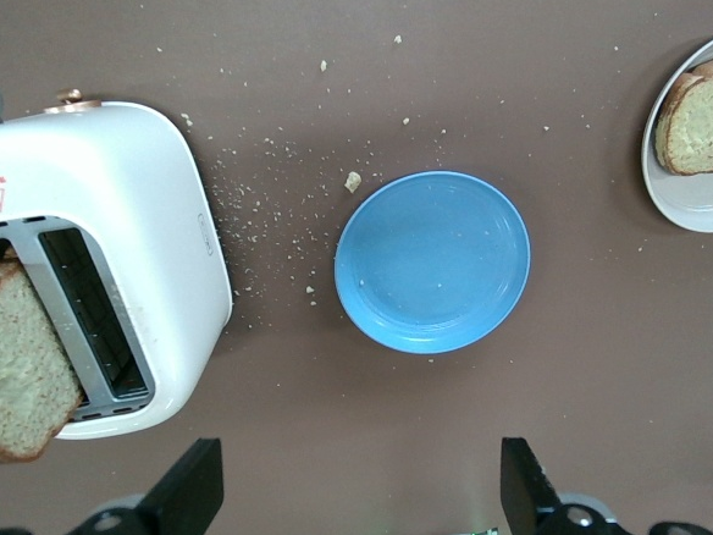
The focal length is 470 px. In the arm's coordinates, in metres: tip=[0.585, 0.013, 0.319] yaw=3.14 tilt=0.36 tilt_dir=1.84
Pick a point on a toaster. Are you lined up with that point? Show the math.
Toaster: at (105, 220)
Spot straight below the gripper: (347, 194)
Error right in the image: about -0.147 m
Error up in the image: about 0.036 m (measured parallel to the ground, though from here the point appears below the landing spot)
Image right, in the arm's axes = (cos(yaw), sin(yaw)) = (cos(3.14), sin(3.14)) = (-1.000, 0.002)
Image up, in the arm's axes = (-sin(yaw), cos(yaw)) = (-0.002, -1.000)
Move = error right * image right + error up * image up = -0.147 * (-1.000, 0.002) + 0.036 * (-0.002, -1.000) = (0.147, -0.036) m
Target = tip + move = (0.585, 0.013) + (0.147, -0.036) = (0.732, -0.023) m
Distance to move = sqrt(0.147^2 + (-0.036)^2) = 0.151 m
Lined up (within 0.02 m)? 0.151 >= 0.02, so no
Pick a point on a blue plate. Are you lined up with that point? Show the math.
Blue plate: at (434, 252)
Spot straight below the gripper: (347, 194)
Error right in the image: about 0.085 m
Error up in the image: about -0.064 m
Image right, in the arm's axes = (cos(yaw), sin(yaw)) = (cos(3.14), sin(3.14)) = (-1.000, 0.002)
Image up, in the arm's axes = (-sin(yaw), cos(yaw)) = (-0.002, -1.000)
Move = error right * image right + error up * image up = 0.085 * (-1.000, 0.002) + (-0.064) * (-0.002, -1.000) = (-0.085, 0.064) m
Target = tip + move = (0.585, 0.013) + (-0.085, 0.064) = (0.500, 0.077) m
Distance to move = sqrt((-0.085)^2 + 0.064^2) = 0.106 m
Lined up (within 0.02 m)? 0.106 >= 0.02, so no
